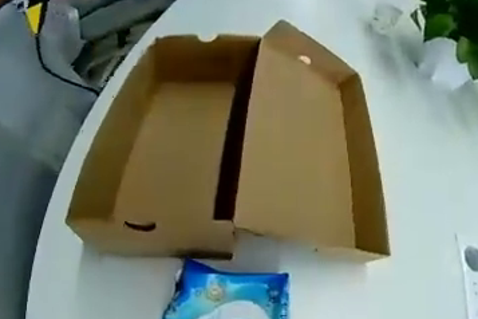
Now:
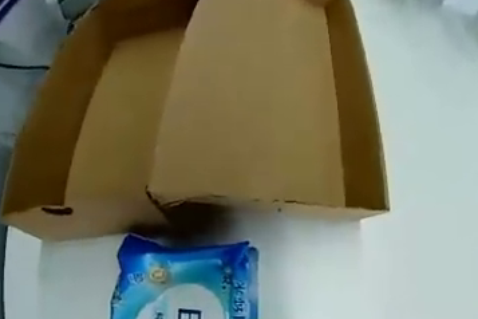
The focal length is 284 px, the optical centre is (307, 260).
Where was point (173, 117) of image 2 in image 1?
[246, 170]
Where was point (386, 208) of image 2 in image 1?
[387, 253]
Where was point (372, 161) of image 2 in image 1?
[378, 217]
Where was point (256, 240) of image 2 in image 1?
[290, 272]
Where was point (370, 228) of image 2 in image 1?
[373, 268]
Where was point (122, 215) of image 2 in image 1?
[186, 239]
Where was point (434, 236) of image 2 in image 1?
[419, 275]
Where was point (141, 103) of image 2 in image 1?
[188, 146]
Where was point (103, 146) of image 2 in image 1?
[152, 178]
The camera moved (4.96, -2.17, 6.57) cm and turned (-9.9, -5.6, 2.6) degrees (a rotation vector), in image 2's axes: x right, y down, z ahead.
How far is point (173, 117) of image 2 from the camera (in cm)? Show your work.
Match in image 1: (246, 170)
Lens distortion: too large to triangulate
Depth by eye ≈ 14.5 cm
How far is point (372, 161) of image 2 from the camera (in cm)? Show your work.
Match in image 1: (378, 217)
Lens distortion: too large to triangulate
Depth by eye ≈ 20.6 cm
